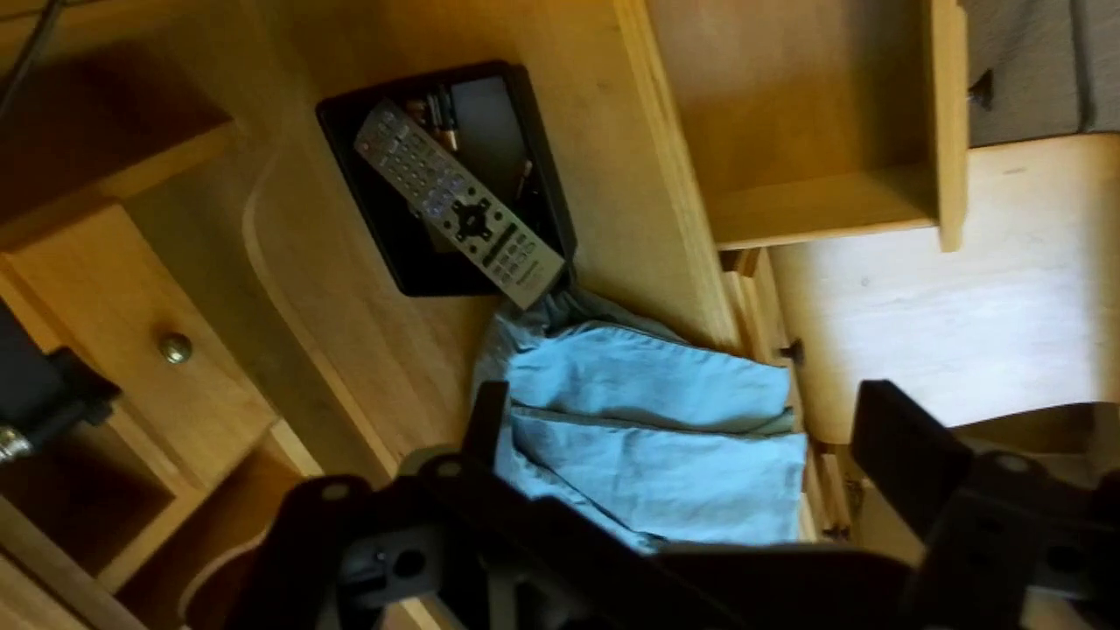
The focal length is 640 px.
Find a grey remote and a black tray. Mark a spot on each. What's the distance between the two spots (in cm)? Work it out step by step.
Grey remote: at (455, 206), depth ≈ 46.5 cm
Black tray: at (545, 157), depth ≈ 46.5 cm
Gap in the image plane ≈ 7.4 cm
Depth gap = 46.5 − 46.5 = 0.0 cm
Straight-line distance = √(gap in the image plane² + depth gap²) = √(7.4² + 0.0²) = 7.4 cm
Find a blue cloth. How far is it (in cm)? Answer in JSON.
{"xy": [647, 463], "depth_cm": 58.9}
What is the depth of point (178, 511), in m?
0.478
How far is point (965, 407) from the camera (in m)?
0.900
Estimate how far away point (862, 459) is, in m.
0.156
